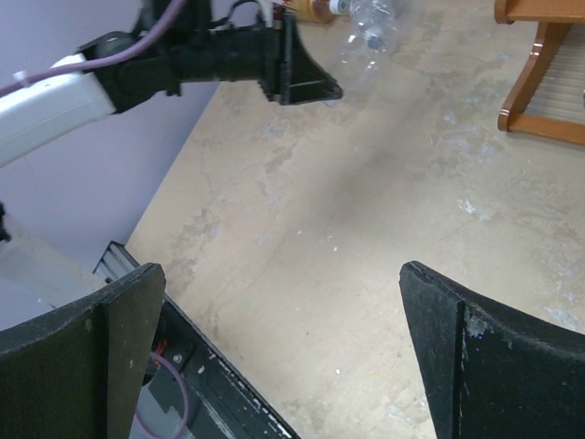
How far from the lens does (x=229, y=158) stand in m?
0.78

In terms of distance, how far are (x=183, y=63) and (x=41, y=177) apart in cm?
49.6

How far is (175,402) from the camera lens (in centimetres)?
63.6

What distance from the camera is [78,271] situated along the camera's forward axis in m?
0.55

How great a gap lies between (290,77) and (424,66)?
243 mm

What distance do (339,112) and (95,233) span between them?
1.941ft

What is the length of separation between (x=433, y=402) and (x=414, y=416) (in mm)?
377

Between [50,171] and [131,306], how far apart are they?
783 mm

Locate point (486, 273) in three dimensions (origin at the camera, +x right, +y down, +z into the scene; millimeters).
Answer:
(218, 60, 454)

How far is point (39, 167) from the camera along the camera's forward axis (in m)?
0.75

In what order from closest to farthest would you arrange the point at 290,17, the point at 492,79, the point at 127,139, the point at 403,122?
the point at 290,17, the point at 492,79, the point at 403,122, the point at 127,139

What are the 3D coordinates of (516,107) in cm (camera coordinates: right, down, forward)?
(25.9, -12.9, 46.9)

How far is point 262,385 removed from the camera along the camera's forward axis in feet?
1.86

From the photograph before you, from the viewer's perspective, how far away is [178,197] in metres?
0.84

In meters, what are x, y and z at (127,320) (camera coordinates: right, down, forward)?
(-0.047, 0.029, 0.113)

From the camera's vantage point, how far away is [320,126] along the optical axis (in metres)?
0.68

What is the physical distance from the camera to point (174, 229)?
0.81 meters

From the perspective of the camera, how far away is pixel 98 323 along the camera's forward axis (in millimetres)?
96

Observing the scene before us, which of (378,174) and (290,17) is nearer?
(290,17)

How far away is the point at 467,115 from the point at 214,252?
457 millimetres

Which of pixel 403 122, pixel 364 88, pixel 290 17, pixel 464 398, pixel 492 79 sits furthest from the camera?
pixel 364 88

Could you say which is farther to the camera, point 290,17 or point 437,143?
point 437,143
